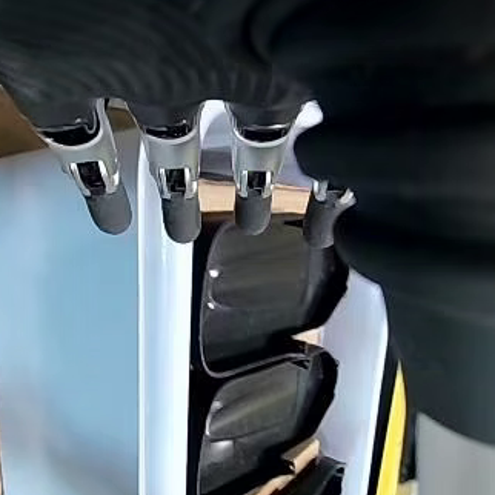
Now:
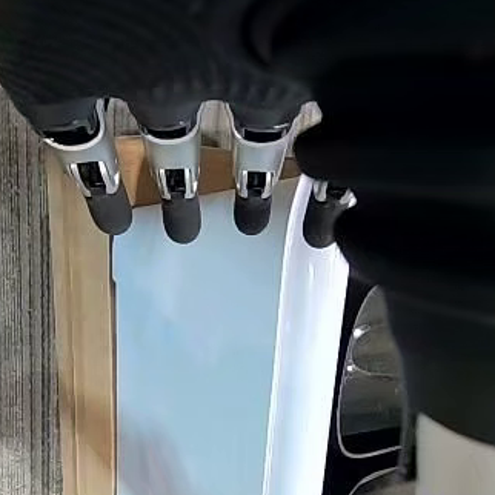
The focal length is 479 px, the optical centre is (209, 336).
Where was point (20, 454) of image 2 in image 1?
out of view
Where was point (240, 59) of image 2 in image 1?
on the gripper
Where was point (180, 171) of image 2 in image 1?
on the gripper
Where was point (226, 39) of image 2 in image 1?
on the gripper
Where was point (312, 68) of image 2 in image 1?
on the gripper
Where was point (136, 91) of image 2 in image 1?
on the gripper
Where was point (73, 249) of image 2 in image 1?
out of view
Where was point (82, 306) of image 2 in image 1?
out of view
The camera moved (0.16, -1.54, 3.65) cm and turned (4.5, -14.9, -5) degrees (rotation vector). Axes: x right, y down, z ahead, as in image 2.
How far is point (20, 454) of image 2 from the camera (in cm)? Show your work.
Same point in image 1: out of view, so can't triangulate
Estimated depth ≈ 64.7 cm
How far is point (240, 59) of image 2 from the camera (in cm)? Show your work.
Same point in image 1: it moves with the camera, so can't triangulate
Estimated depth ≈ 6.7 cm
